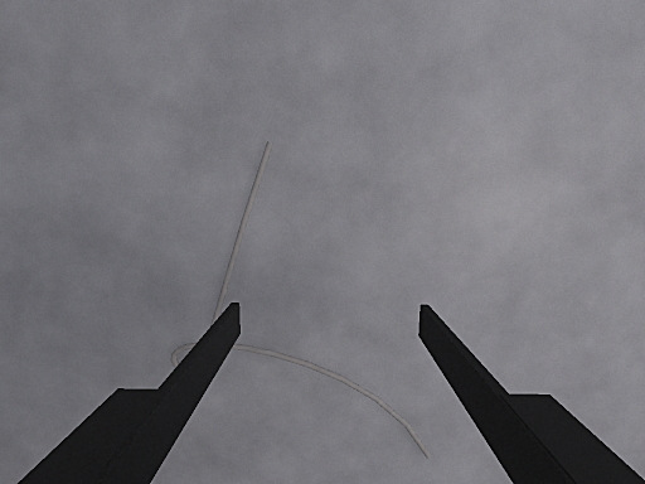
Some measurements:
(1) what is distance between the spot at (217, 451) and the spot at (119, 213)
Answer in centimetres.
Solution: around 22.6cm
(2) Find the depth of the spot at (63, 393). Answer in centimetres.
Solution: around 28.5cm
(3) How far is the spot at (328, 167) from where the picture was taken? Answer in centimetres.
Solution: around 24.8cm
